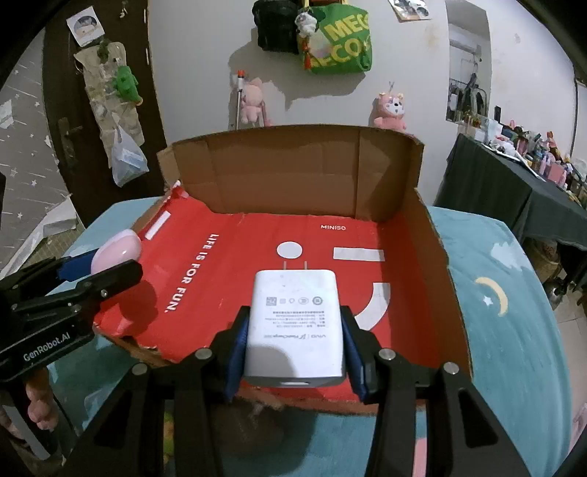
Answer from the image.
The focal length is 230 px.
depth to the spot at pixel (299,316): 10.2 cm
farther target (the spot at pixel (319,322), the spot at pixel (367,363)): the spot at pixel (319,322)
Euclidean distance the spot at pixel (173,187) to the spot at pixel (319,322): 32.2 cm
